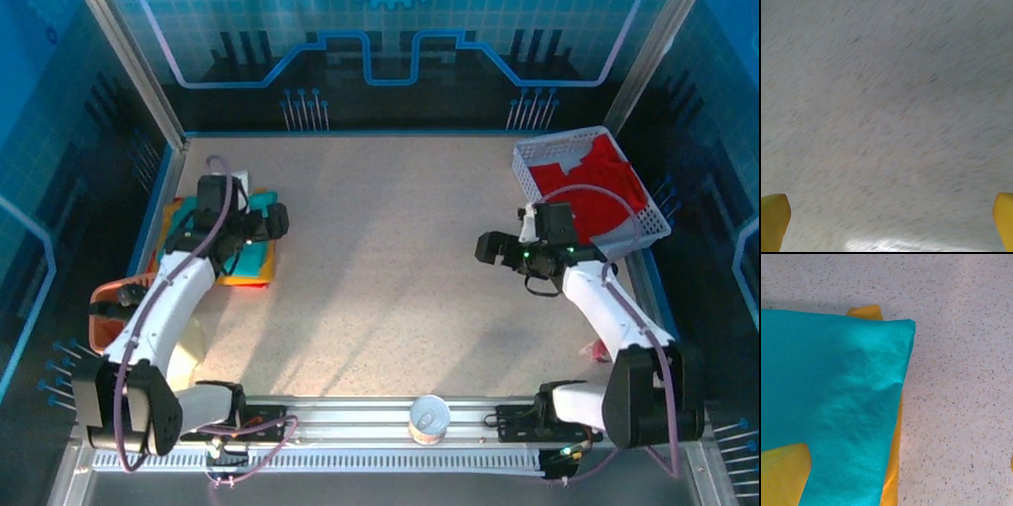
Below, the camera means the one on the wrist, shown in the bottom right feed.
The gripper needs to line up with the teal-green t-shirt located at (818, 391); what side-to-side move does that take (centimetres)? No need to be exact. 8 centimetres to the left, roughly.
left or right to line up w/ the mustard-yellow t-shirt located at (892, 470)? Left.
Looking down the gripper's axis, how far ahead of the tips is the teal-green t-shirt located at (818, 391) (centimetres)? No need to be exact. Something like 8 centimetres.
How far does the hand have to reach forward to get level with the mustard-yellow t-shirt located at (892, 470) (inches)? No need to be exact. That'd be 3 inches.
